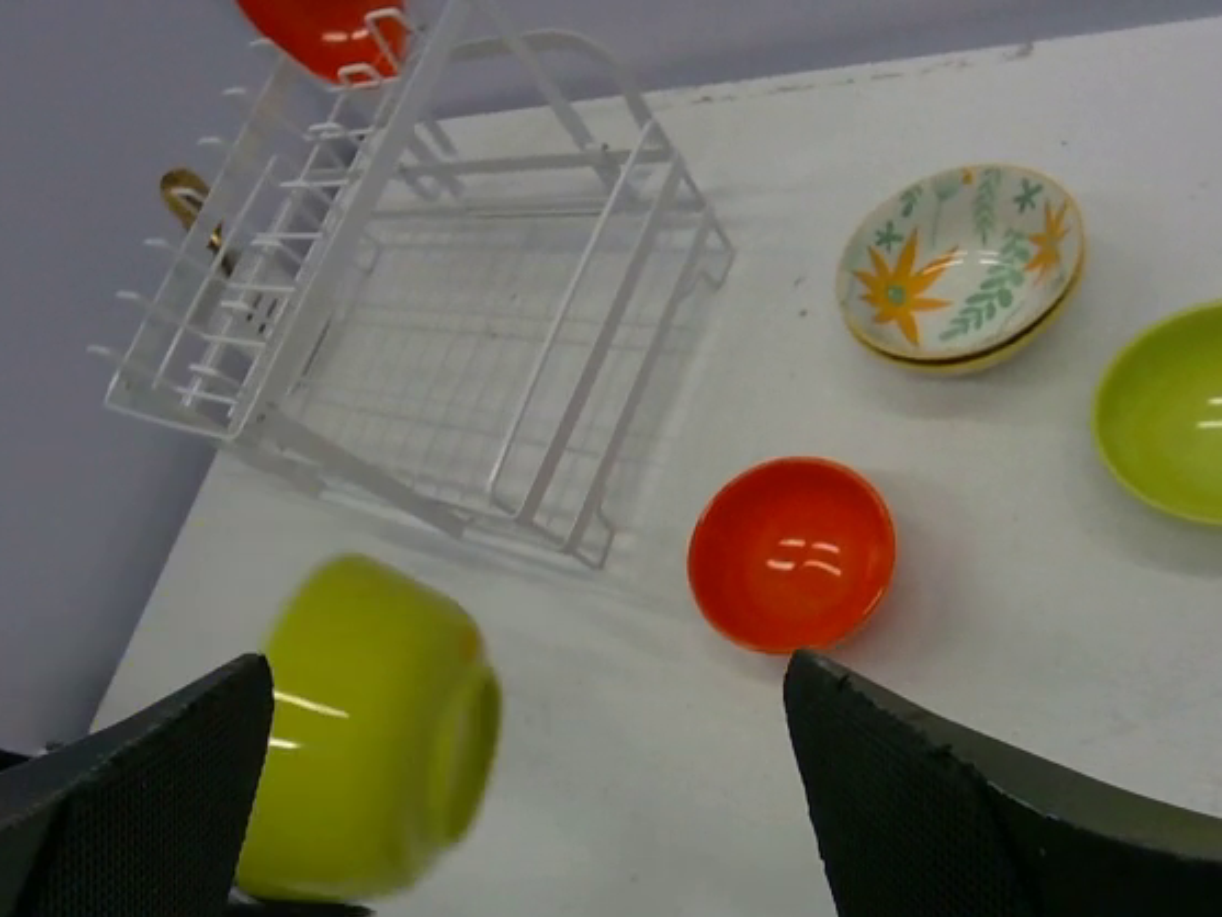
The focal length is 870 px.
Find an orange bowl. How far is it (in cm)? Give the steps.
Position in the image: (790, 560)
Opposite edges: (687, 555), (894, 555)
Size in pixels = 894 - 687 = 207 px
Real size ≈ 10.9 cm
Distance = focal length * real size / size in pixels = 870 * 10.9 / 207 = 45.8 cm
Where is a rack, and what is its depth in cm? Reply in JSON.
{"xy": [415, 323], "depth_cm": 78.3}
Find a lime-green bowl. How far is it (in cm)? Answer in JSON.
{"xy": [1161, 393], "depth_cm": 41.0}
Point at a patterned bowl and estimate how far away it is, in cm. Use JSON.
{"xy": [962, 262], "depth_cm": 49.9}
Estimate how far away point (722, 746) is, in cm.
49.8
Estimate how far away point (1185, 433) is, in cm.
40.9
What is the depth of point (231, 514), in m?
0.831
